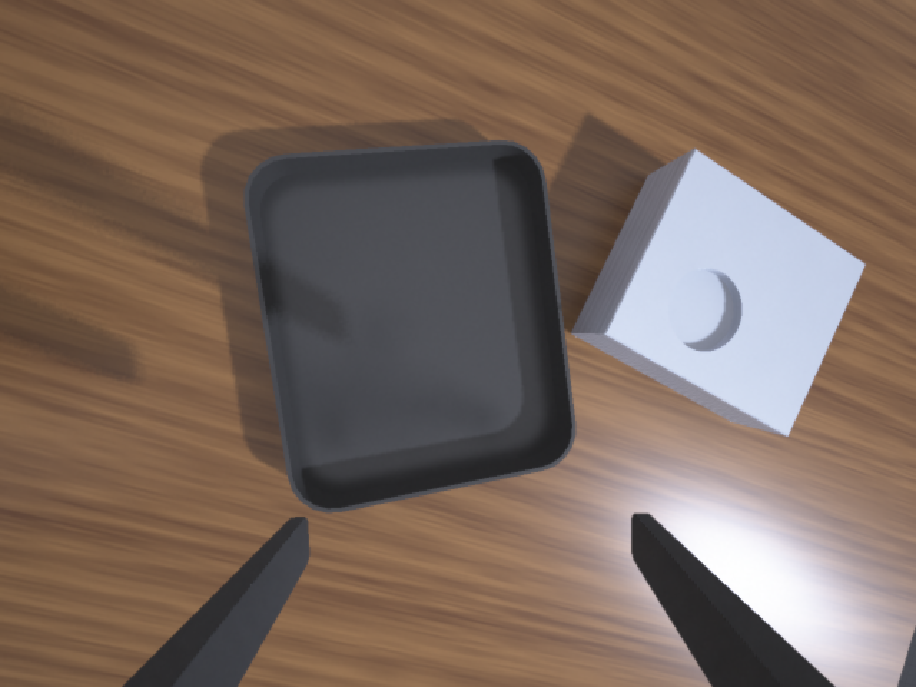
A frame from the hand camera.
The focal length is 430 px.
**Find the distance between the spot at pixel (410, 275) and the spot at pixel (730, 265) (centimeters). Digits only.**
12.6

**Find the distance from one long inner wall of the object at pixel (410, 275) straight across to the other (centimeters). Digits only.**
10.7

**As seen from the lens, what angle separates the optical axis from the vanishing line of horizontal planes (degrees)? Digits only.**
80

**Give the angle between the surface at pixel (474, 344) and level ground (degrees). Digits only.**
0

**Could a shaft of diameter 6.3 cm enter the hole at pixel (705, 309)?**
No

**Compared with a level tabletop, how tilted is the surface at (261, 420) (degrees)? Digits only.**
0

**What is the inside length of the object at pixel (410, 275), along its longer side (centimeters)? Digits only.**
12.6

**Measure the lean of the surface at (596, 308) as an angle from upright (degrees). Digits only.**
0

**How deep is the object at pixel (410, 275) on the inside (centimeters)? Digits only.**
1.5

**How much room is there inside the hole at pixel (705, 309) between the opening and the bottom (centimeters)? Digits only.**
0.4

